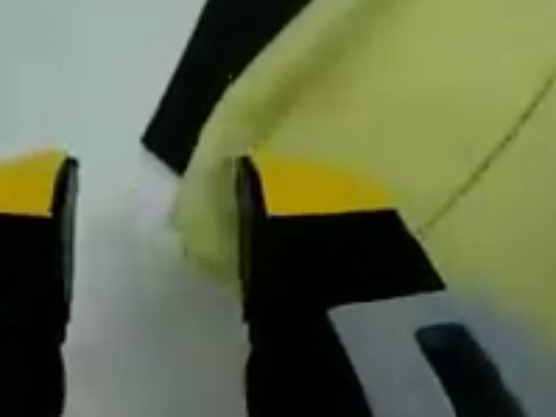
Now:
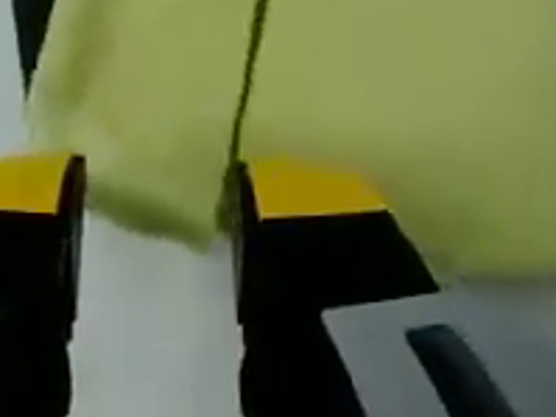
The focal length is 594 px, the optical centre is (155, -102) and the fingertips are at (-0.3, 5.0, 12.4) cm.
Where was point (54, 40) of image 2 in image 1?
[286, 48]
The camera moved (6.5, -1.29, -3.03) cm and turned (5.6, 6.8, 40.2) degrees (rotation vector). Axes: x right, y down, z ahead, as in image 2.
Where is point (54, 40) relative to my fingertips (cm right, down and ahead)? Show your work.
Match in image 1: (286, 48)
Lens distortion: small
Without the rotation = (286, 48) rotated by (-5.6, -6.8, -40.2) degrees = (305, 5)
Disparity in x = 305 - 54 = 251 px
Pixels from centre = 305 - 155 = 150 px
Depth = (focal length · move right - pixels from centre · move ahead) / disparity = (594 · 6.5 - 150 · (-3.03)) / 251 = (3861 - (-454.5)) / 251 = 4315.5 / 251 = 17.2 cm
Right of the camera = (x - centre x) · depth / focal length = (54 - 155) · 17.2 / 594 = -2.9 cm
Down from the camera = (y - centre y) · depth / focal length = (40 - (-102)) · 17.2 / 594 = 4.1 cm
Offset = (right, down, depth) - fingertips = (-2.9, 4.1, 17.2) - (-0.3, 5.0, 12.4) = (-2.6, -0.9, 4.8) cm
Would the fingertips close on that exact spot? no
